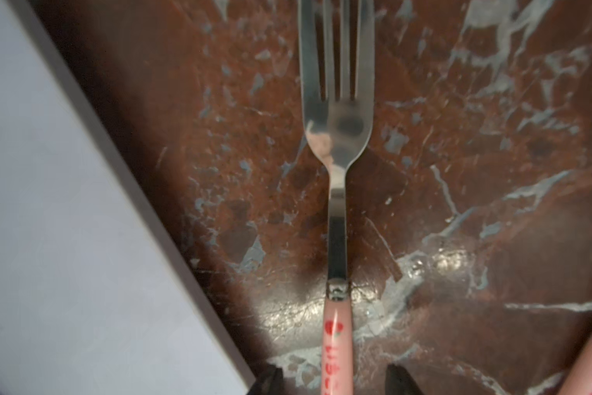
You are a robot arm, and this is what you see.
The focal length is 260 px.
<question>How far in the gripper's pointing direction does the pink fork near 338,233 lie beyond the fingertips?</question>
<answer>It's 2.2 centimeters.</answer>
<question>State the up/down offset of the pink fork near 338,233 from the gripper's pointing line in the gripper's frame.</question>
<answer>Moving 4.2 centimeters up aligns it.</answer>
